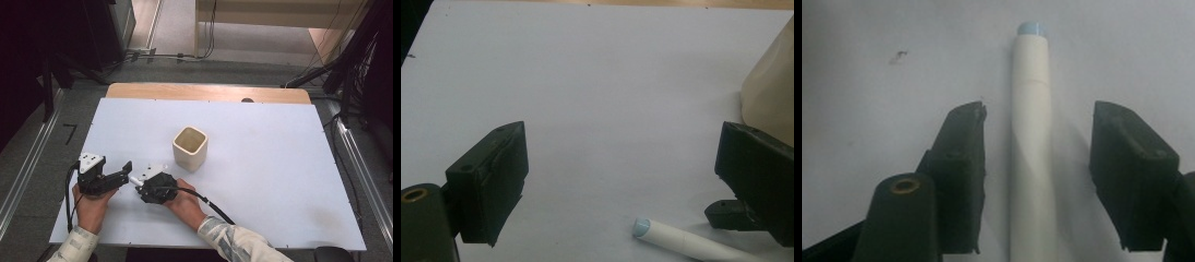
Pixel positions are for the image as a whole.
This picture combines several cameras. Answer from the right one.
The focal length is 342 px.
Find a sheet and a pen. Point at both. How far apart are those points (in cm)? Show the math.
Sheet: pixel (1192, 40), depth ≈ 13.7 cm
Pen: pixel (1031, 149), depth ≈ 10.1 cm
Difference in the image plane ≈ 8.0 cm
Depth difference = 13.7 - 10.1 = 3.6 cm
Total distance = √(difference in the image plane² + depth difference²) = √(8.0² + 3.6²) = 8.8 cm
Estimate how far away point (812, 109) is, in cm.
11.8
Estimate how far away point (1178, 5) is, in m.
0.147
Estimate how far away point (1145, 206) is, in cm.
7.3
